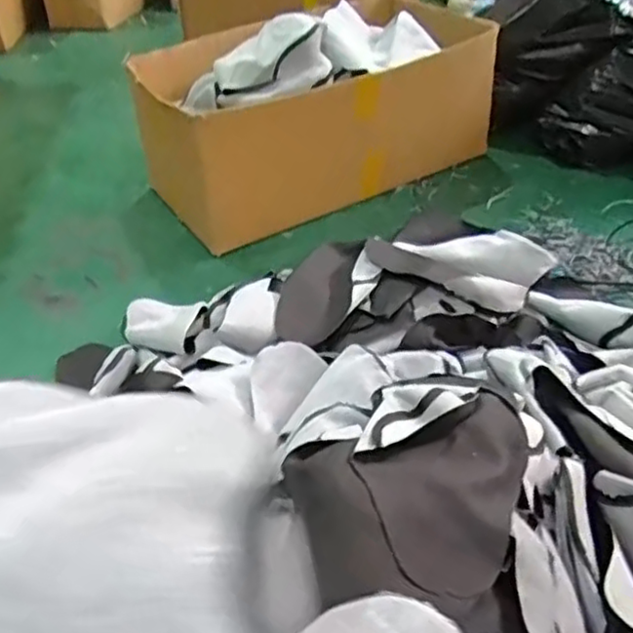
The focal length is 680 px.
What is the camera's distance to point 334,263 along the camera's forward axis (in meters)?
1.258

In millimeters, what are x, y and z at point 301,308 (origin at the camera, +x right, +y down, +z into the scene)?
(-26, -14, 1203)

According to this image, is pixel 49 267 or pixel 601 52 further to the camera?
pixel 601 52

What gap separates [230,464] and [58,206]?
159.2 cm

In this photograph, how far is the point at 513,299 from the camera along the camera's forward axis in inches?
47.54

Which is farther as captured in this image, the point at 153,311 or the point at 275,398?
the point at 153,311

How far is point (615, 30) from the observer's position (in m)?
1.642

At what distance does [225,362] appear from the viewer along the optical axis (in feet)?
3.417

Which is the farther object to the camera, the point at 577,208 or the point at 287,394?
the point at 577,208

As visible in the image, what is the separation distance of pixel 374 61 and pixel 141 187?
64.8 cm

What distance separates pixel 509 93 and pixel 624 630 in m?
1.360

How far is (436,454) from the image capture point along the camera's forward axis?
2.383ft

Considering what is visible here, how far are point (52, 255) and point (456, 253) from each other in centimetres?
85.3

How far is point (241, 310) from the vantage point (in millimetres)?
1183

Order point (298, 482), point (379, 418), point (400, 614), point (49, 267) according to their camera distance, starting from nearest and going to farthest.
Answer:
1. point (400, 614)
2. point (298, 482)
3. point (379, 418)
4. point (49, 267)

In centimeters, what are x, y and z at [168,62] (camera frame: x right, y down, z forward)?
(-34.4, -58.9, 156.0)

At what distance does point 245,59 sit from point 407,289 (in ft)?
2.025

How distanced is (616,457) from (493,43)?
101.8 cm

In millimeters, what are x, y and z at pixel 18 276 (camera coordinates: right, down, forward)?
(-625, -84, 1407)

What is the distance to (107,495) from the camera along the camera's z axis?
23.2 cm

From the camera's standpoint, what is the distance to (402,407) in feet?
2.553

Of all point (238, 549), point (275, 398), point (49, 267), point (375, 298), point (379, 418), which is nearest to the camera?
point (238, 549)

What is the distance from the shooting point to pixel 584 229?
1.514m
